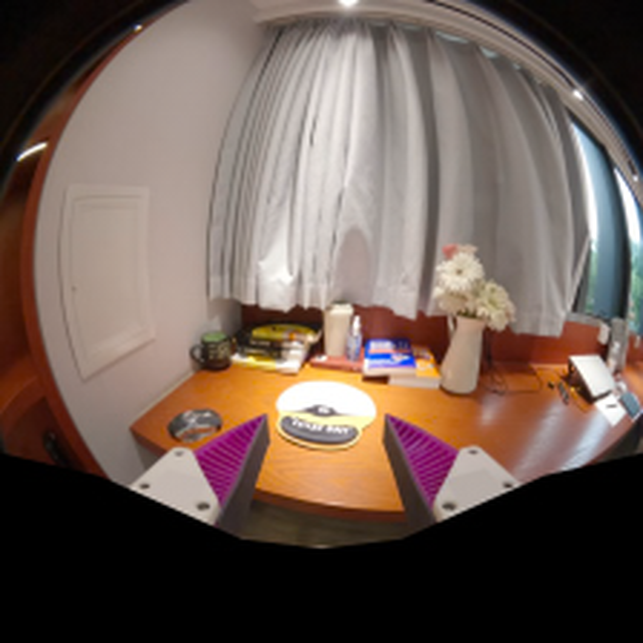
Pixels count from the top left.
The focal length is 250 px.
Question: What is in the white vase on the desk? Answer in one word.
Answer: Flowers

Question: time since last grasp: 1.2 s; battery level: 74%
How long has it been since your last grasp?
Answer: It has been 1.2 s since my last grasp.

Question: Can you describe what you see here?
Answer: A wooden desk in front of a grey curtain holds a dark mug, some books, bottles, a round mat, a shiny round dish and a white vase of flowers, with two purple-lined gripper fingers in the foreground.

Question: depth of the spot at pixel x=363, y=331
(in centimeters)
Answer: 87.0

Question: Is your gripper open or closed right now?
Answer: My gripper is open.

